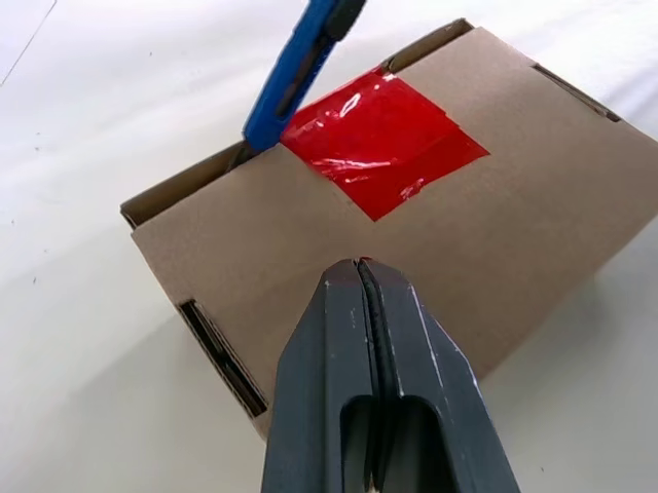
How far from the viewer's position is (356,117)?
0.136 m

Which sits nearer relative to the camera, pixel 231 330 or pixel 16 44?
pixel 231 330

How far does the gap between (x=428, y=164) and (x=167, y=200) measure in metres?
0.082

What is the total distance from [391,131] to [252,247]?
0.060 m

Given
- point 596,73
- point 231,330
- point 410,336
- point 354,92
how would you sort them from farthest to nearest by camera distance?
point 596,73 > point 354,92 > point 231,330 > point 410,336

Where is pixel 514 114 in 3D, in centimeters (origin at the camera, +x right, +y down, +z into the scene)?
(6.3, -4.6, 13.7)

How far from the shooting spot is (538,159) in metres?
0.129

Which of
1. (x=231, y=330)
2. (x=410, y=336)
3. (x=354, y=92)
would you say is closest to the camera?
(x=410, y=336)

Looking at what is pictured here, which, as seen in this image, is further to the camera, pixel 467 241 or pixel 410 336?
pixel 467 241

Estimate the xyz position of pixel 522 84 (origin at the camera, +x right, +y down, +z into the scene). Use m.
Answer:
(0.069, -0.058, 0.143)

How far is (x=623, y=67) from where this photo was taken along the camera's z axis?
0.214 metres

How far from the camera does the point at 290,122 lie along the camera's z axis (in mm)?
123

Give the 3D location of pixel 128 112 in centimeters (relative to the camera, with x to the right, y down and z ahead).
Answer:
(-11.0, -7.4, 22.1)

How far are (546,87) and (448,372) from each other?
0.127 meters

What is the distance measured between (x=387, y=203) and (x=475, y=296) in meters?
0.037

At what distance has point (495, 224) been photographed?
116 millimetres

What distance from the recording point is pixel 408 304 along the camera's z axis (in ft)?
0.234

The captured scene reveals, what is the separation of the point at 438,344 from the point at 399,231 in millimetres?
56

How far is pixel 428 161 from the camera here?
0.419 feet

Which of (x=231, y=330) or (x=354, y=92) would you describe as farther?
(x=354, y=92)

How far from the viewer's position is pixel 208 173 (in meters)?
0.129

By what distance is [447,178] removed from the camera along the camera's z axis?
125mm
